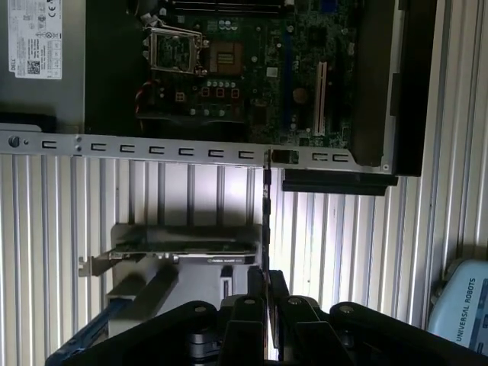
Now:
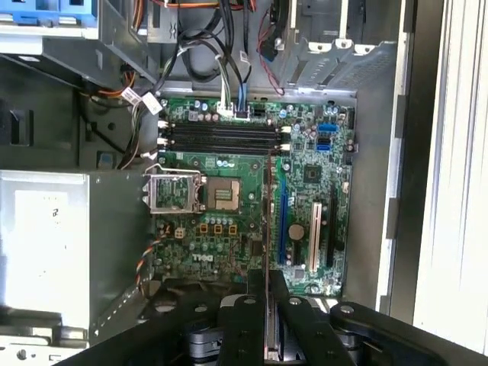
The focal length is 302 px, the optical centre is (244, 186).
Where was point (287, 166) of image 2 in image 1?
[291, 28]
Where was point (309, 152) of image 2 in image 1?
[314, 14]
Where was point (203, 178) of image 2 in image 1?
[205, 42]
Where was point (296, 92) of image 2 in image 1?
out of view
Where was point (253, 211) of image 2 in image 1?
[256, 76]
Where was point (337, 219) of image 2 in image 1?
[343, 84]
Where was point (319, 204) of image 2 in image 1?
[324, 63]
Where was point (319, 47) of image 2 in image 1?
out of view
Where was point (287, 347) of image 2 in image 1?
on the gripper
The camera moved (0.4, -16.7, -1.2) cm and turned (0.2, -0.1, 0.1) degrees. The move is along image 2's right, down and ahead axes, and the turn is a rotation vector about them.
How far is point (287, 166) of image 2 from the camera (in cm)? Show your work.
Match in image 1: (291, 28)
Lens distortion: small
Without the rotation = (291, 28) rotated by (-0.2, 0.1, -0.1) degrees = (291, 29)
Shift in y = 29 - 166 = -137 px
Pixels from centre = 29 - 186 = -157 px
Depth = (focal length * move down - pixels from centre * move ahead) / shift = (302 * (-16.7) - (-157) * (-1.2)) / (-137) = (-5043.4 - 188.4) / (-137) = -5231.8 / (-137) = 38.2 cm
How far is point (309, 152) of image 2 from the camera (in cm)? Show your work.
Match in image 1: (314, 14)
Lens distortion: small
Without the rotation = (314, 14) rotated by (-0.2, 0.1, -0.1) degrees = (314, 15)
Shift in y = 15 - 152 = -137 px
Pixels from centre = 15 - 186 = -171 px
Depth = (focal length * move down - pixels from centre * move ahead) / shift = (302 * (-16.7) - (-171) * (-1.2)) / (-137) = (-5043.4 - 205.2) / (-137) = -5248.6 / (-137) = 38.3 cm
